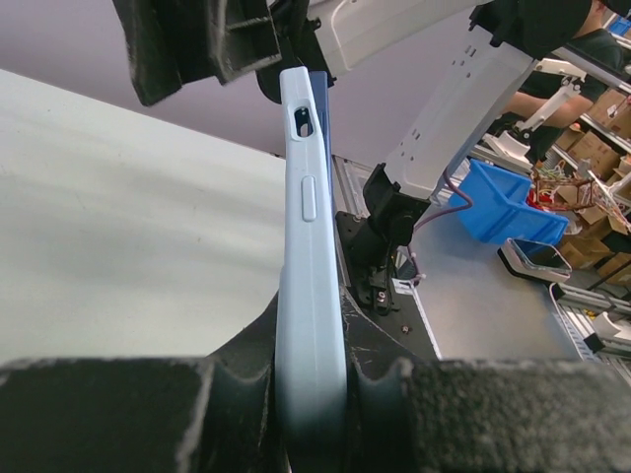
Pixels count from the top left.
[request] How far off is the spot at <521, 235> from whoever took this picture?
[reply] I'd say 845 mm.
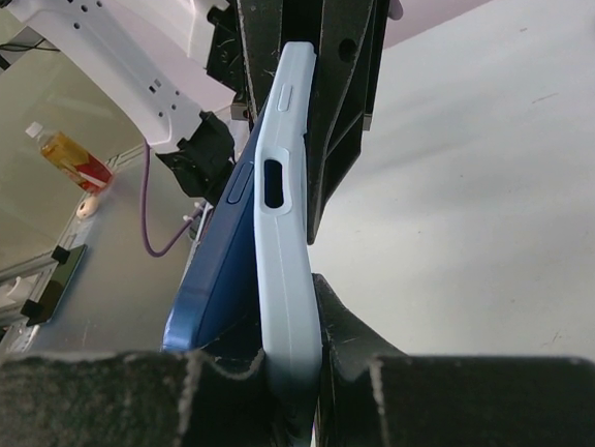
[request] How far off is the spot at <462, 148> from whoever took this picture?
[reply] I'd say 451 mm.
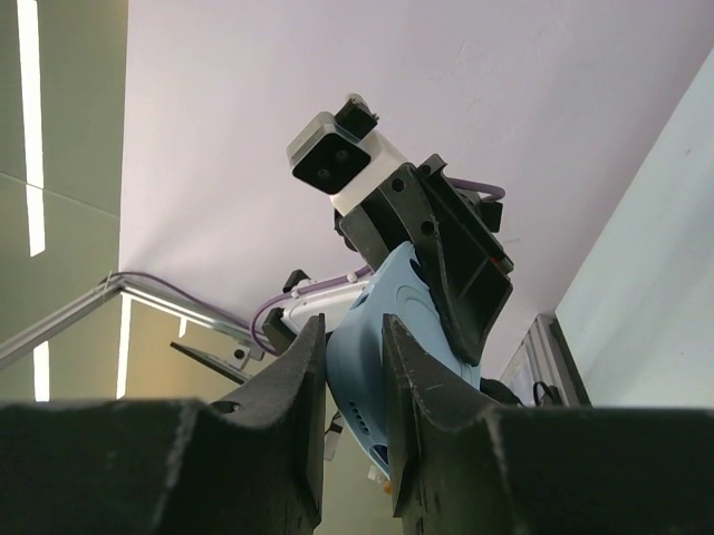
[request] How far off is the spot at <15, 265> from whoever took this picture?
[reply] I'd say 1408 mm.
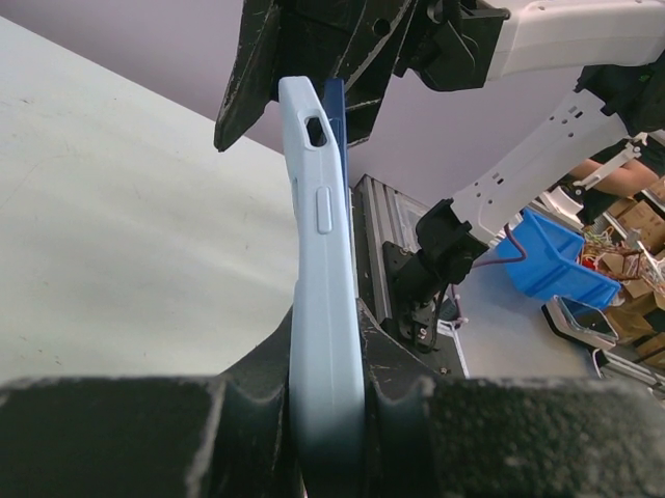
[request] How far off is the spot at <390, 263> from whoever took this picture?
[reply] I'd say 636 mm.
